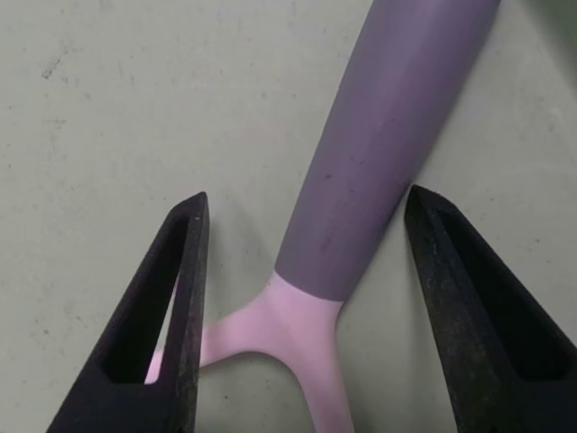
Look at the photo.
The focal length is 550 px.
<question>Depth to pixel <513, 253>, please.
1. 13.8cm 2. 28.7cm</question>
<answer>1. 13.8cm</answer>
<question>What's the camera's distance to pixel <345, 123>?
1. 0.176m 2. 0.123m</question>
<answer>2. 0.123m</answer>
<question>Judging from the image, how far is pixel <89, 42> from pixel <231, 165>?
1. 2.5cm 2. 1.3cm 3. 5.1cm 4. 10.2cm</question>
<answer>3. 5.1cm</answer>
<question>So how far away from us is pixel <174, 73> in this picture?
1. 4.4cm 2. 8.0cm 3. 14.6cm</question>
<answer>3. 14.6cm</answer>
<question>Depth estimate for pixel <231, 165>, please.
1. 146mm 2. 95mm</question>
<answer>1. 146mm</answer>
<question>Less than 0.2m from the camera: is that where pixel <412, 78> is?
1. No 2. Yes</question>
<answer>2. Yes</answer>
